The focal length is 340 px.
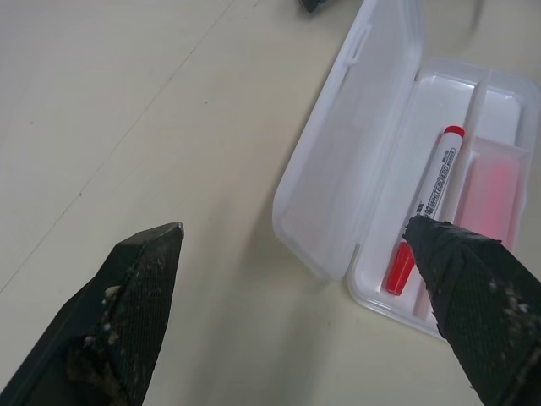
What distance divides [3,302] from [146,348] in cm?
25.6

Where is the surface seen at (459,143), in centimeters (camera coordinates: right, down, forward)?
(13.5, -4.3, 23.6)

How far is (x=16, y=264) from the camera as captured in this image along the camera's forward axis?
0.862 feet

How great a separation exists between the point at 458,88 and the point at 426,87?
1.00 inches

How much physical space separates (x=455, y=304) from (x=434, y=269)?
1.1 centimetres

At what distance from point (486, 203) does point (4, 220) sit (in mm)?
376

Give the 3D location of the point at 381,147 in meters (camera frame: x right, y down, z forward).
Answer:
(0.084, -0.043, 0.253)

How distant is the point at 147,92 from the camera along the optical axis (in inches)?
12.42

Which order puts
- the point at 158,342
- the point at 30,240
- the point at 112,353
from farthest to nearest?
the point at 30,240 → the point at 158,342 → the point at 112,353

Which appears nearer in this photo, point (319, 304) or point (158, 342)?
point (158, 342)

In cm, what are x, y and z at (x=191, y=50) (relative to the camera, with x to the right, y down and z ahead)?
(-7.9, -15.4, 33.1)

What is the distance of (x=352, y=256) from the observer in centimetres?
22.5

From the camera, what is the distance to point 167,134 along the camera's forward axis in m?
0.29

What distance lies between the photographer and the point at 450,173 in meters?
0.23

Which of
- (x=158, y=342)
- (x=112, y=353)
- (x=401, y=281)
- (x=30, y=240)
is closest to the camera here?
(x=112, y=353)

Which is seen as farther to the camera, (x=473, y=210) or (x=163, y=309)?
(x=473, y=210)

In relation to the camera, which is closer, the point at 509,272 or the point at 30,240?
the point at 509,272

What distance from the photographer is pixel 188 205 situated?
0.865 ft

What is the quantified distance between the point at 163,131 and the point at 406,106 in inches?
8.17

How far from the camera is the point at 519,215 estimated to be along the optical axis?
221mm

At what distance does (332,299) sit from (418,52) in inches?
8.67

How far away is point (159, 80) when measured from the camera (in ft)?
1.05

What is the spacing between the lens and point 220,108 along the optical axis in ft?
0.98
